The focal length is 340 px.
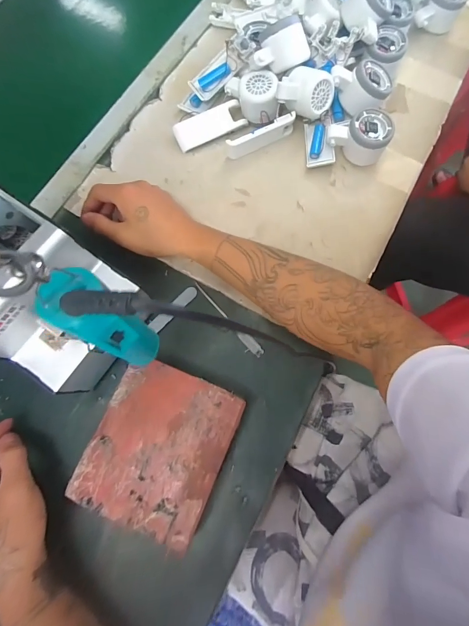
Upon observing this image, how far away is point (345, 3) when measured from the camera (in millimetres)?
425

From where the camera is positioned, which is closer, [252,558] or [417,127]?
[417,127]

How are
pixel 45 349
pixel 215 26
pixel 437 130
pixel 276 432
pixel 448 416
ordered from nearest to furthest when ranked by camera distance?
pixel 448 416 → pixel 45 349 → pixel 276 432 → pixel 437 130 → pixel 215 26

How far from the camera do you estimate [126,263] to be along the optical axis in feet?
1.478

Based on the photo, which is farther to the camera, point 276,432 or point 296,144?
point 296,144

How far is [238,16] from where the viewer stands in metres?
0.498

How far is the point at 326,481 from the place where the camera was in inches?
20.82

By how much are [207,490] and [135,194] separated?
31.8 cm

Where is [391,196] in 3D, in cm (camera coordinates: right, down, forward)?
(21.9, -16.4, 44.2)

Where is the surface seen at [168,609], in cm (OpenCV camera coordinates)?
(-6.0, 28.0, 37.9)

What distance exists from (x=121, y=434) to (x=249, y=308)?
7.48 inches

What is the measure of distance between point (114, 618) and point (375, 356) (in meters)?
0.354

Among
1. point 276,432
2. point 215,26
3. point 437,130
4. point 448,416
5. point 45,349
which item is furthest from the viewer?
point 215,26

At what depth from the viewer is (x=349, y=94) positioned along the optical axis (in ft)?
1.433

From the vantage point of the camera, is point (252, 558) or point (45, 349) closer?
point (45, 349)

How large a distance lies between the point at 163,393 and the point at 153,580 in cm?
17.9

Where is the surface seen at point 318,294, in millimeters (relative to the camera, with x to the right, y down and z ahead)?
(88, -22, 351)

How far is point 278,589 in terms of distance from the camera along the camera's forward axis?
1.682ft

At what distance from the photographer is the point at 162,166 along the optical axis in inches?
18.79

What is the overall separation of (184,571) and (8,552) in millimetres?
158

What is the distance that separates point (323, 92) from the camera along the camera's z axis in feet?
1.356

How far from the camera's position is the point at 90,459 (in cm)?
37.1

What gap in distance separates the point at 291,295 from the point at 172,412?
0.172 metres
